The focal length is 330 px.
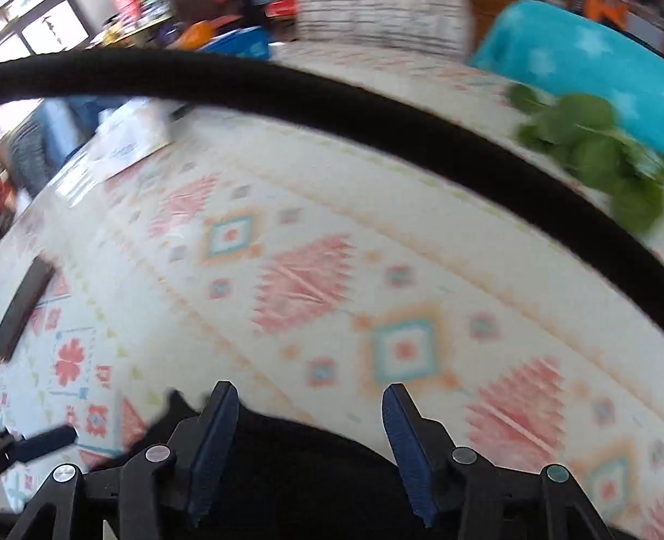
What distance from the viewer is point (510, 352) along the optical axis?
198 millimetres

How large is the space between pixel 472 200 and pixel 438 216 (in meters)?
0.039

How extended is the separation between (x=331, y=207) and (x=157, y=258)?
0.181 metres

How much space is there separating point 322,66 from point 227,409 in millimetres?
551

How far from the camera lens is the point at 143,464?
0.061 meters

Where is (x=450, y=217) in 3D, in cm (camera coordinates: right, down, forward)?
(10.0, -4.5, 26.7)

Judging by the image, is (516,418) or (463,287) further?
(463,287)

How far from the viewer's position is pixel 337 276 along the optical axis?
10.00 inches

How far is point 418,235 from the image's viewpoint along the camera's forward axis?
26.3 cm

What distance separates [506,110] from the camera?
0.346 meters

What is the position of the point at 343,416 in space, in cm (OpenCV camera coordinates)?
(0.8, 9.2, 19.6)

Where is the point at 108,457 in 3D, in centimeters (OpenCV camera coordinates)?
(-18.4, 15.2, 19.6)

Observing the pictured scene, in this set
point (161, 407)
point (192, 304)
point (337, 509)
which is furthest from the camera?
point (192, 304)

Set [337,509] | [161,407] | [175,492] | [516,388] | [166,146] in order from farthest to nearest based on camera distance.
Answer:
[166,146] > [161,407] > [516,388] > [337,509] > [175,492]

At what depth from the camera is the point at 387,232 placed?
26.9 cm

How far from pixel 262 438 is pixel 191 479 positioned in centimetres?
14.3

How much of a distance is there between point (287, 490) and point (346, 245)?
7.33 inches

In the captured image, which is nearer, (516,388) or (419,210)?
(516,388)

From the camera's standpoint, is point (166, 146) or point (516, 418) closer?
point (516, 418)

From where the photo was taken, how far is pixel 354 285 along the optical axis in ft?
0.811

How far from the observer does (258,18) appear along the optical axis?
9.343ft

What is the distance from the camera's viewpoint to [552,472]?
0.199ft

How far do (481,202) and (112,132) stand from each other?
0.501 m
